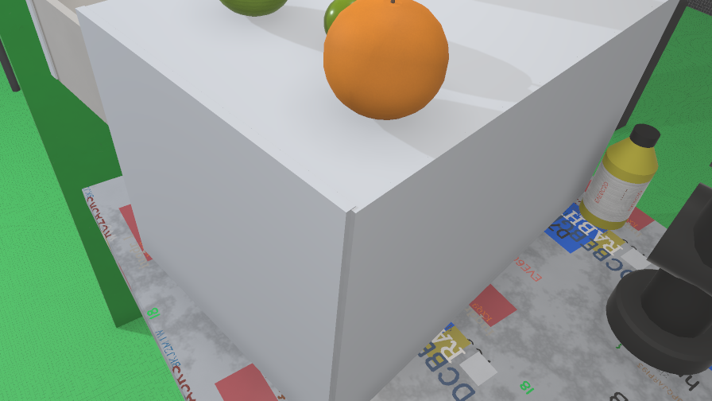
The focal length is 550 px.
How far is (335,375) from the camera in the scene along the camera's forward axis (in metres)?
0.423

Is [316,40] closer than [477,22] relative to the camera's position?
Yes

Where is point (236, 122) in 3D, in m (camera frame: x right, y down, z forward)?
(-0.075, -0.049, 0.348)

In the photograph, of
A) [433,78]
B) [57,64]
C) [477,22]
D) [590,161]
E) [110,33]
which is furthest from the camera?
[590,161]

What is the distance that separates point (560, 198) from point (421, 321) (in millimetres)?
277

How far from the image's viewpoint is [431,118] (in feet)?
1.210

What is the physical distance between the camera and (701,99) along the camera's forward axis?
2434 millimetres

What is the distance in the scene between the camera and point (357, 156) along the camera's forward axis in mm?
334

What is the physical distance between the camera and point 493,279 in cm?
64.3

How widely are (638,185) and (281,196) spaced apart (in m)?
0.509

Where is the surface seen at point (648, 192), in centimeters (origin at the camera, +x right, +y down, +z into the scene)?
(103.3, -2.9, 195.0)

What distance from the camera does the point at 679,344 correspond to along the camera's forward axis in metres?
0.561

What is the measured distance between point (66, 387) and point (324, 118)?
1225mm

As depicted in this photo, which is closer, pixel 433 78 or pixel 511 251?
pixel 433 78

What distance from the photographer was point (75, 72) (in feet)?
1.822

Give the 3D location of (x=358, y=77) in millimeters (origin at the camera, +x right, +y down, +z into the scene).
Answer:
(2, -71, 319)

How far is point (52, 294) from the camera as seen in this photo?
145.5 centimetres

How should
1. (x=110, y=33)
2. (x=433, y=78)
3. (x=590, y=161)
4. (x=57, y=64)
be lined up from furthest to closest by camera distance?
(x=590, y=161) > (x=57, y=64) > (x=110, y=33) > (x=433, y=78)

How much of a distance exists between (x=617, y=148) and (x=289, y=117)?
47.9 cm

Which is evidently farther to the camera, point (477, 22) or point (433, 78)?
point (477, 22)

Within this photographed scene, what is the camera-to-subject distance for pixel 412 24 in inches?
12.41

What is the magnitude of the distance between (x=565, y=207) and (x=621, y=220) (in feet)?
0.232

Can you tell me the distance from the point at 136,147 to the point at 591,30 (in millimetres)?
414
